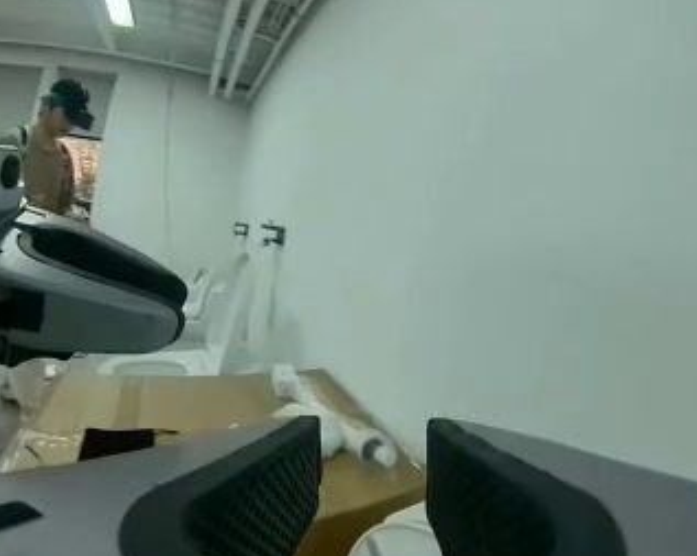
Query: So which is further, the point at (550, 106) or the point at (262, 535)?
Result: The point at (550, 106)
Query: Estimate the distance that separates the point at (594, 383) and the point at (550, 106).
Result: 0.432 m
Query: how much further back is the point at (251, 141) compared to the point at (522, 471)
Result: 2.871 m
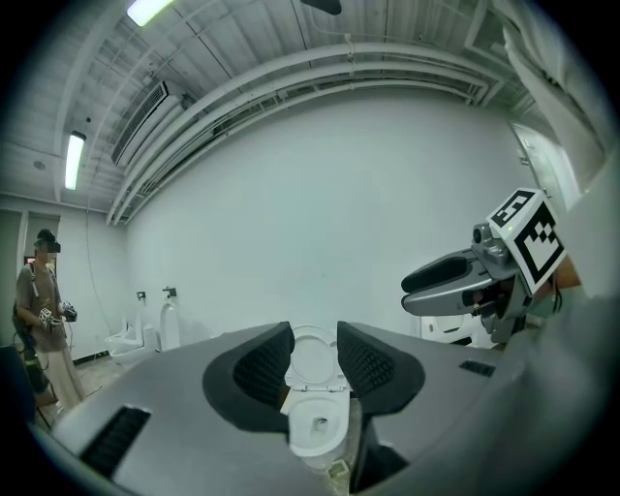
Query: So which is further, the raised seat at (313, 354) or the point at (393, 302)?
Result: The point at (393, 302)
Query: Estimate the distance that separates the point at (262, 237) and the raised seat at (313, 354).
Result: 0.847 m
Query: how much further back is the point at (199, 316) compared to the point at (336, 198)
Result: 0.177 m
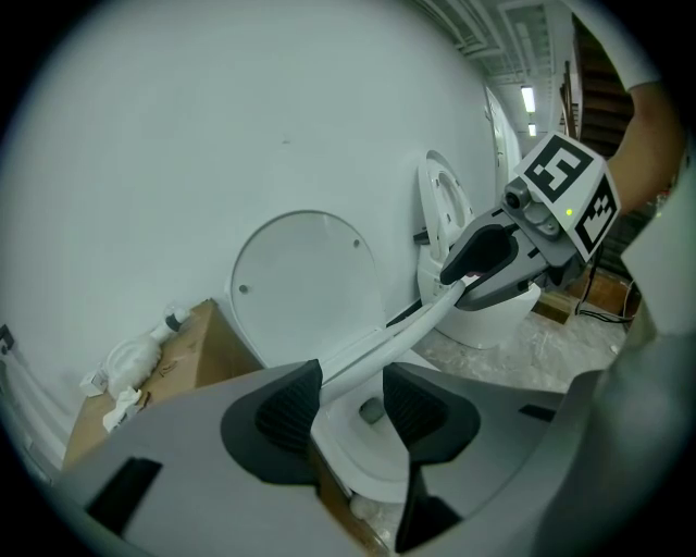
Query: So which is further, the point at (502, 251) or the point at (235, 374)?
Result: The point at (235, 374)
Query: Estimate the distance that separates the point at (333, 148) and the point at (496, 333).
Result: 1.149 m
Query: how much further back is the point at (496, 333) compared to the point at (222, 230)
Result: 0.293 m
